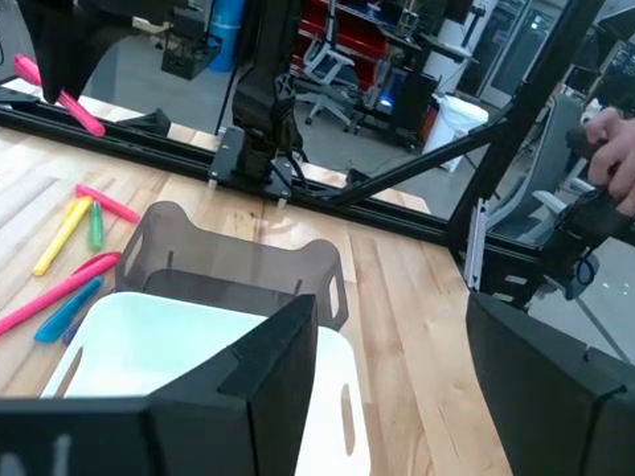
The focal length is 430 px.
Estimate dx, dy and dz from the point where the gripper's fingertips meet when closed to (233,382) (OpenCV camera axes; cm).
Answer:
(-3.2, 0.1, -4.4)

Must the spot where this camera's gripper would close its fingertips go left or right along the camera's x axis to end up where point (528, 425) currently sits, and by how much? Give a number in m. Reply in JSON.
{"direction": "right", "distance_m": 0.018}

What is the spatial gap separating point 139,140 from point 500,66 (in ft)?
14.672

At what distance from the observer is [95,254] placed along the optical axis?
1.538ft

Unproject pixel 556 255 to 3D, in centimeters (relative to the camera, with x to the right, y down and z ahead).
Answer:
(46.1, 3.4, 78.6)

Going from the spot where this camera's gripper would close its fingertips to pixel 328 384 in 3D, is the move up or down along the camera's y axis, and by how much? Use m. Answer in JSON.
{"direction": "down", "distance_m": 0.106}

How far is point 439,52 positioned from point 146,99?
228.7cm

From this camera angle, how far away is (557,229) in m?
0.773

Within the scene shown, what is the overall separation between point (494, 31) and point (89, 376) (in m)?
4.788

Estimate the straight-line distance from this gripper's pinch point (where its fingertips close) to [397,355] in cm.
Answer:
40.0

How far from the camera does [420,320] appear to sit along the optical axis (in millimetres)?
550

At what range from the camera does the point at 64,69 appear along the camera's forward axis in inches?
13.19

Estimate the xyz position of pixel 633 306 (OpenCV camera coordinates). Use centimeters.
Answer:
(225.3, 48.7, 283.9)

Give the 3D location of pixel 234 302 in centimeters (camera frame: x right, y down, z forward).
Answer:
(-8.7, 6.9, 46.8)

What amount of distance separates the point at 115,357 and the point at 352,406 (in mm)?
186

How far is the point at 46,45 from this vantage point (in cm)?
32.1

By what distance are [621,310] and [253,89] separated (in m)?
3.111

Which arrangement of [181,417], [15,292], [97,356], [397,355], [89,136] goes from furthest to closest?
[89,136] → [397,355] → [15,292] → [97,356] → [181,417]

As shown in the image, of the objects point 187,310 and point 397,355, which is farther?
point 397,355

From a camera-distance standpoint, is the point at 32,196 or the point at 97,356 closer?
the point at 97,356

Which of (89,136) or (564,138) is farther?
(564,138)

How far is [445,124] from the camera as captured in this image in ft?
11.277

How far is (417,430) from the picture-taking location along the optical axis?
1.328 feet

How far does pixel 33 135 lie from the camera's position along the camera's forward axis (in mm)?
628

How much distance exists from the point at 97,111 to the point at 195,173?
21.5 cm

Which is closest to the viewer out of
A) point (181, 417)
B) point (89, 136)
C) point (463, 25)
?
point (181, 417)

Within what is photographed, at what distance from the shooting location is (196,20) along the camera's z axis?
0.363 metres
